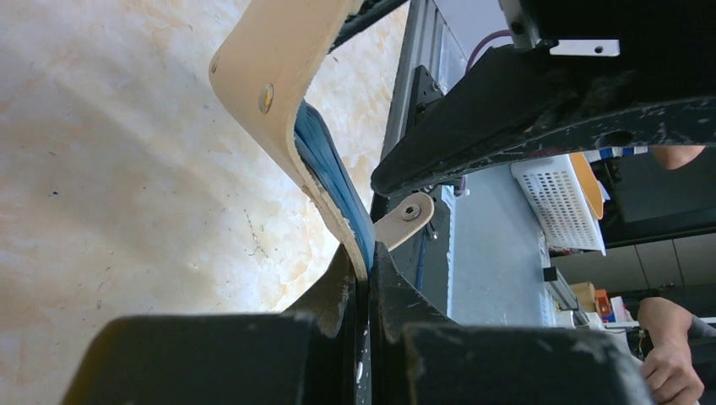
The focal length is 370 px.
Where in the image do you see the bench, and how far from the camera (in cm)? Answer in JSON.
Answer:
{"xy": [127, 186], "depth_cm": 16.7}

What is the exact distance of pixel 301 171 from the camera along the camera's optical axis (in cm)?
8.9

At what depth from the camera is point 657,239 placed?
3858mm

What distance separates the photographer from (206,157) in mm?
203

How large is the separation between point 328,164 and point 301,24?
0.037 m

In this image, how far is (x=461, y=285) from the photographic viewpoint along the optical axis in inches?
16.38

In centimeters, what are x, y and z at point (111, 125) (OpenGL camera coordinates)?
(-11.8, 3.6, -16.8)

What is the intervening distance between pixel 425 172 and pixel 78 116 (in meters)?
0.152

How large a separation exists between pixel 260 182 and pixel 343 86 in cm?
14.8

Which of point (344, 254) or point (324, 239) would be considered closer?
point (344, 254)

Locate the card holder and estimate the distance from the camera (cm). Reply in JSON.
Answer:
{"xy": [271, 58], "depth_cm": 10.0}

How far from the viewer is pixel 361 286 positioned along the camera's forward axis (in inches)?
3.93

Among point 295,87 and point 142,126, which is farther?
point 142,126

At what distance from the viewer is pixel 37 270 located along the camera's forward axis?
0.135m

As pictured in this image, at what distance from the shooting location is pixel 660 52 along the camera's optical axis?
0.349ft

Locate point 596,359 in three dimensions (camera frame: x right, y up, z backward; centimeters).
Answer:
(2.0, -1.3, -3.1)

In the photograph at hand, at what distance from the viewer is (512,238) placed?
24.69 inches

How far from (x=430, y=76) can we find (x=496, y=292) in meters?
0.307

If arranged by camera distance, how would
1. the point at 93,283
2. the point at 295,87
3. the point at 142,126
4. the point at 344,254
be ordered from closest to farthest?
the point at 295,87 → the point at 344,254 → the point at 93,283 → the point at 142,126
